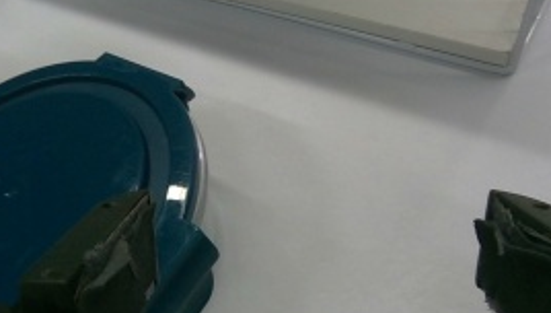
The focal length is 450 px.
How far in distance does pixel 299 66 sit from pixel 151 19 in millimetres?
131

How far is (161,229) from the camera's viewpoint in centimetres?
14.8

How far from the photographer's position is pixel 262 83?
0.916 feet

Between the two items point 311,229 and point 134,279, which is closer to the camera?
point 134,279

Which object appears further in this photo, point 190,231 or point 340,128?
point 340,128

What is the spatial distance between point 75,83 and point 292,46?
140 millimetres

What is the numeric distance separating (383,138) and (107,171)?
0.140 meters

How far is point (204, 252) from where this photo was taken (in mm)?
147

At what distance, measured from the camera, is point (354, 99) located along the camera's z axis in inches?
10.12

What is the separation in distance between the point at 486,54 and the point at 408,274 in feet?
0.422

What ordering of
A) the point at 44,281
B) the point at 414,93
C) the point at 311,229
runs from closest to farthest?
the point at 44,281
the point at 311,229
the point at 414,93

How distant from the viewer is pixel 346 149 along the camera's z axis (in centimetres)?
23.8

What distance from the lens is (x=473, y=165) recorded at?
0.714 feet

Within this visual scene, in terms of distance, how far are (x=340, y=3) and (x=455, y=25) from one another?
71 millimetres

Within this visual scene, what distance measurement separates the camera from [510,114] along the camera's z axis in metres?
0.231

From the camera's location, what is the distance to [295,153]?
0.799 feet

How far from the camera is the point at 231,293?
20.4 centimetres

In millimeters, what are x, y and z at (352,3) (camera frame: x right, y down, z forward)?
(47, -93, 281)

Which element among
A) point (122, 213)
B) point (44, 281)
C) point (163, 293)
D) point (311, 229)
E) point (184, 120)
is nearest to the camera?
point (44, 281)

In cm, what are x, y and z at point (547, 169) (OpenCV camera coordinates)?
(12.8, 0.6, 20.9)

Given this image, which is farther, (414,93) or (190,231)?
(414,93)

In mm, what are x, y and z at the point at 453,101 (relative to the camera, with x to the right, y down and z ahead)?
(96, -29, 242)

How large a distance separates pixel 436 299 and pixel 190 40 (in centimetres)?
23.2
